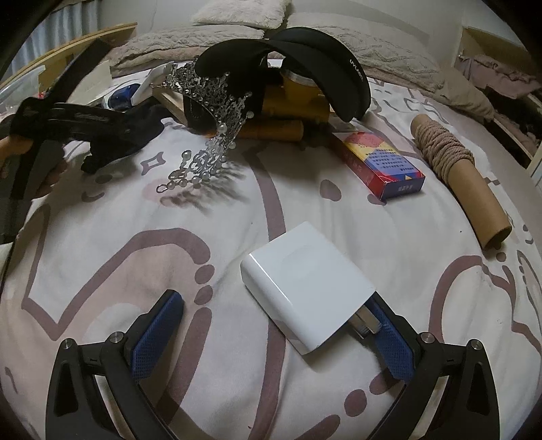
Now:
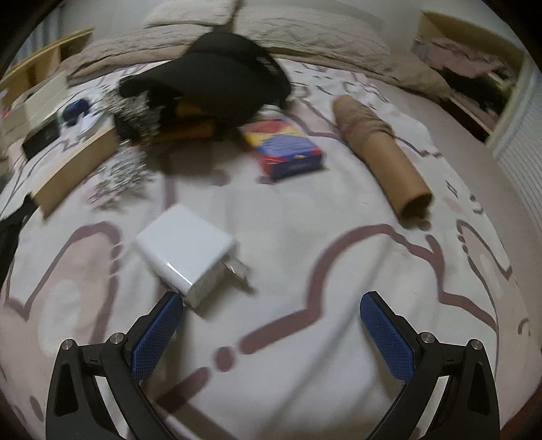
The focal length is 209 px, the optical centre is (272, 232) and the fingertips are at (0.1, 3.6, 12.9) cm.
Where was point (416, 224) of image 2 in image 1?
[494, 255]
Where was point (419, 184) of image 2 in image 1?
[503, 217]
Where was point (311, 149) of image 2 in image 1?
[414, 170]
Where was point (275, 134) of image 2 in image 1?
[376, 149]
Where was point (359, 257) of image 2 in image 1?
[465, 288]
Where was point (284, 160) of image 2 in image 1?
[395, 180]
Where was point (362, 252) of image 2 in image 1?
[466, 283]
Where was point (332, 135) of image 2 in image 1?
[417, 156]
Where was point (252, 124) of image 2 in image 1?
[347, 133]
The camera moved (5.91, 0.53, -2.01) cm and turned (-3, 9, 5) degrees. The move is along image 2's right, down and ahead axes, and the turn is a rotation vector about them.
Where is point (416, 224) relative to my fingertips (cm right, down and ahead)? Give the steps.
Match in image 1: (494, 255)
Lens distortion: too large to triangulate
Estimated depth ≈ 16.4 cm
Right of the camera ≈ 13.6 cm
Down from the camera ≈ -0.8 cm
Offset = (right, down, depth) − fingertips = (13.6, -0.8, 16.4) − (0.1, 3.6, 12.9) = (13.5, -4.4, 3.5) cm
Between the fingers? no
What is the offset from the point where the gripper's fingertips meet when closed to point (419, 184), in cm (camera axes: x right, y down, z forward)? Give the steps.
Match in image 1: (503, 217)
Lens distortion: too large to triangulate
Estimated depth ≈ 14.7 cm
Right of the camera ≈ 12.8 cm
Down from the camera ≈ -4.2 cm
Offset = (right, down, depth) − fingertips = (12.8, -4.2, 14.7) − (0.1, 3.6, 12.9) = (12.7, -7.8, 1.8) cm
Between the fingers? no
